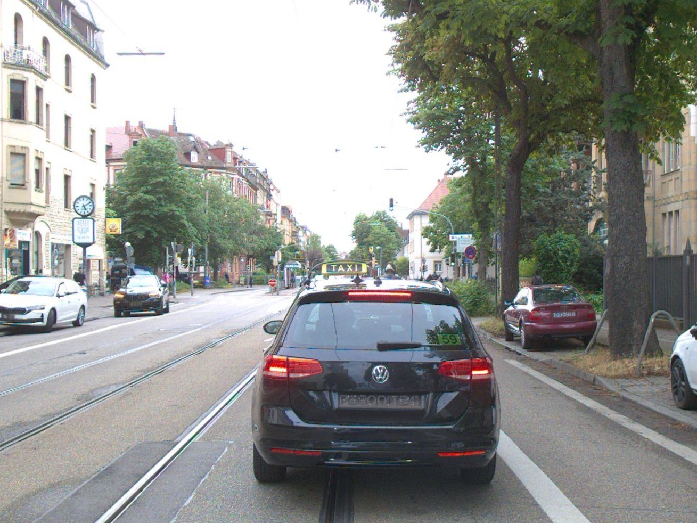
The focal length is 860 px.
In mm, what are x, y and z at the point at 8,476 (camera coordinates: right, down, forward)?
(-2591, 1567, 6642)

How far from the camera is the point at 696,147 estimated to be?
37.5m

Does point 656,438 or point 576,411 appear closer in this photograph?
point 656,438

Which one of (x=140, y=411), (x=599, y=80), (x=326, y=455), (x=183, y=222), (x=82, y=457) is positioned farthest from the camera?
(x=183, y=222)

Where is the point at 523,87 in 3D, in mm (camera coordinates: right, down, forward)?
(4842, -4601, 23690)

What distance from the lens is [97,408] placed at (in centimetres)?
1005

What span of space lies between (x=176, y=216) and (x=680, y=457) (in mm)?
72922

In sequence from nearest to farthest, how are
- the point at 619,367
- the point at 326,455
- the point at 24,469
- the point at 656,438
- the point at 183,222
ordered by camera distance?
the point at 326,455 < the point at 24,469 < the point at 656,438 < the point at 619,367 < the point at 183,222

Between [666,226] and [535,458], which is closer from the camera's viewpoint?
[535,458]

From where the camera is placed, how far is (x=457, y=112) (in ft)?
110

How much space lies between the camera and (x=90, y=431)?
8.55 meters

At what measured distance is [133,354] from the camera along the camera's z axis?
56.2 ft

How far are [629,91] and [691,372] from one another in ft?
18.9

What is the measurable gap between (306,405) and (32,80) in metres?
42.3

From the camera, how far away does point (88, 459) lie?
23.7 ft

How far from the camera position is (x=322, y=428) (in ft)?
17.9

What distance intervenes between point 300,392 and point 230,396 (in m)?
5.89

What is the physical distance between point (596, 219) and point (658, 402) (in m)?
35.3

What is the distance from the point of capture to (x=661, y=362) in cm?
1346

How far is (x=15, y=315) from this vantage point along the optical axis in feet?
79.2

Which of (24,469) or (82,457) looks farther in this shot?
(82,457)

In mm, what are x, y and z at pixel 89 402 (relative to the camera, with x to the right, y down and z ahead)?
(-3131, 1626, 10517)

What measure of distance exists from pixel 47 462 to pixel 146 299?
2949 centimetres
